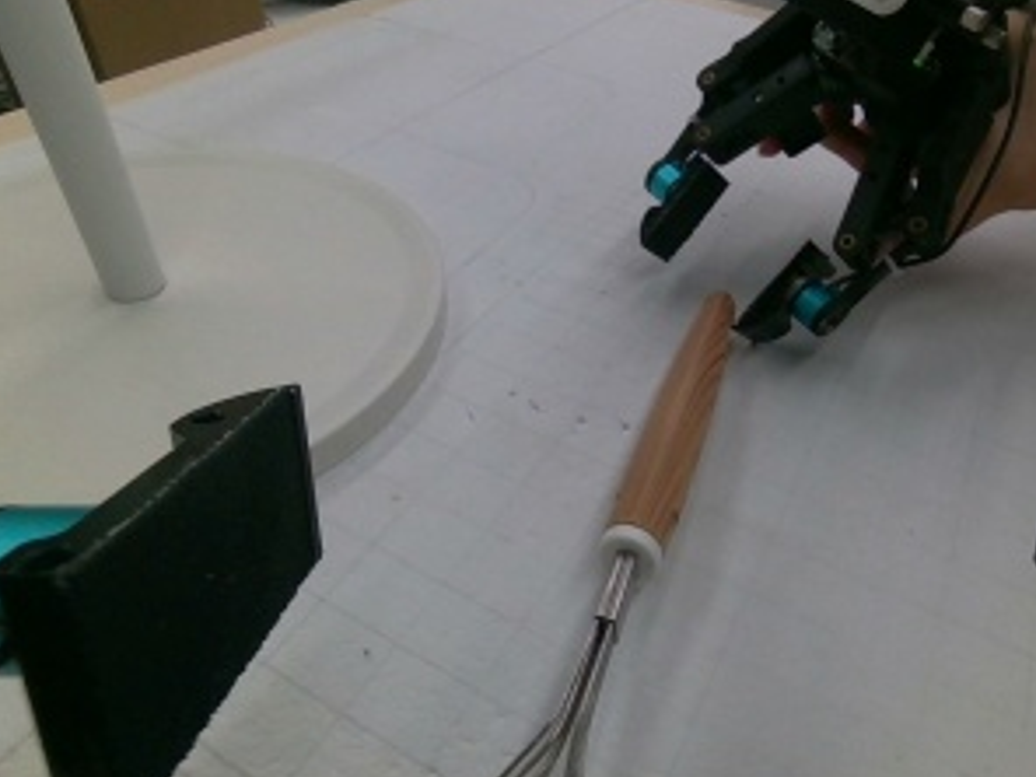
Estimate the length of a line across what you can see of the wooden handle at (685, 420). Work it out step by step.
Real size ≈ 1.7 cm
Endpoints: (651, 409), (704, 427)
Apparent size = √((704 - 651)² + (427 - 409)²) = 56 px
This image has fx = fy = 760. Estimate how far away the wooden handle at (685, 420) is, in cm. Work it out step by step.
Distance from the camera = focal length · real size / apparent size = 760 · 1.7 / 56 = 23.1 cm
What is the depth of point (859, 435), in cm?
25.6
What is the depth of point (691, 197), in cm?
29.2
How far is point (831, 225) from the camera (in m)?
0.362
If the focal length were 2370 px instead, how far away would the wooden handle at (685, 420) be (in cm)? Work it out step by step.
Distance from the camera = focal length · real size / apparent size = 2370 · 1.7 / 56 = 71.9 cm
